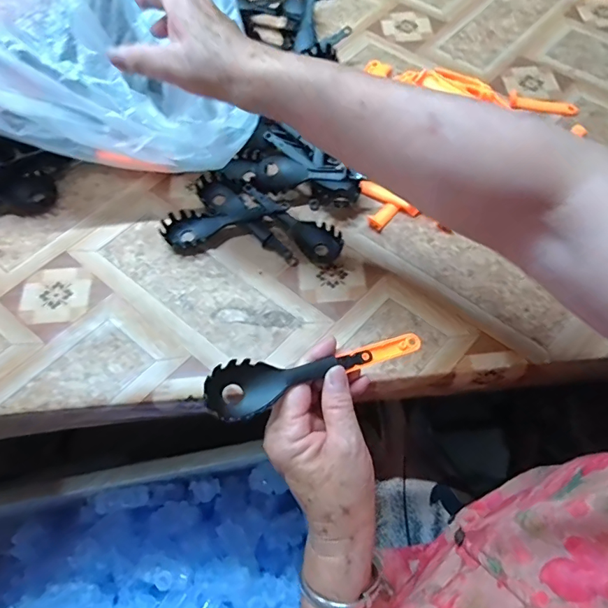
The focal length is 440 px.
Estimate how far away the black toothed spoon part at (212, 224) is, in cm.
43.5
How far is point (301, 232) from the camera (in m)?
0.430
